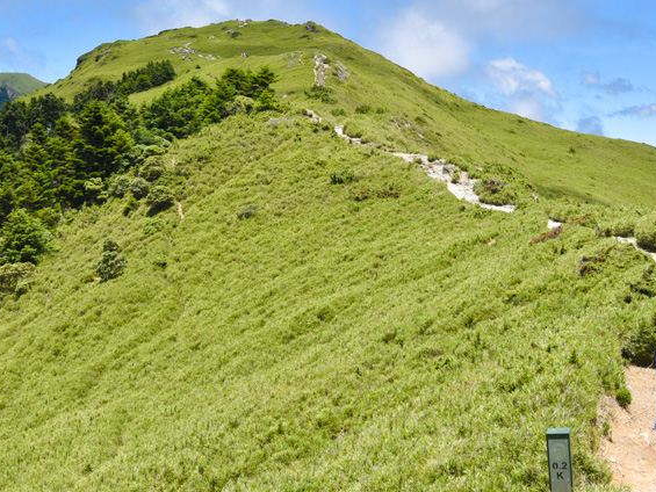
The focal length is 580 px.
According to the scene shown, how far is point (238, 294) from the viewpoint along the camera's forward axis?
1247 inches

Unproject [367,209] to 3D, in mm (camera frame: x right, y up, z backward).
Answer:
(2439, 2255, -35400)

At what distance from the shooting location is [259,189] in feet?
143

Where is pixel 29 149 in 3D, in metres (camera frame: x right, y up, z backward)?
(-36.99, 12.10, -73.60)

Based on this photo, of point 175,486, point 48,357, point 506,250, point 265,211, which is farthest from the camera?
point 265,211

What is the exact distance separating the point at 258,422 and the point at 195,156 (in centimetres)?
3942

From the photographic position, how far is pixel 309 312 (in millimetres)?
24941

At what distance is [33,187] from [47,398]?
4046 cm

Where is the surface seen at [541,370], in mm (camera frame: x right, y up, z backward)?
(4532, -2637, -12184)

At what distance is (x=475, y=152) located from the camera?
77.2 meters

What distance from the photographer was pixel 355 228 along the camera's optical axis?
110 ft

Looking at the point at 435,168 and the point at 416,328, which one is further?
the point at 435,168

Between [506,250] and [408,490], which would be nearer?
[408,490]

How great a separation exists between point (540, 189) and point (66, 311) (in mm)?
54911

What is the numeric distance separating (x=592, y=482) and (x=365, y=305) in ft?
49.8

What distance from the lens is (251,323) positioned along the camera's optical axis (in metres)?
27.4

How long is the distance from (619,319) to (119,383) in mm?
22310

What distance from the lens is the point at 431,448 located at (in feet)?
35.6

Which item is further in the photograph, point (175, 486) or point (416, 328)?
point (416, 328)

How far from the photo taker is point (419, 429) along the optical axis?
12010mm

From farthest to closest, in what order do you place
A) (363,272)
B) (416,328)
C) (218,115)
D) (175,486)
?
1. (218,115)
2. (363,272)
3. (416,328)
4. (175,486)

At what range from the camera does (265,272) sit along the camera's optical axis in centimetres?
3294

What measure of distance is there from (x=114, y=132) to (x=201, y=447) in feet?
163
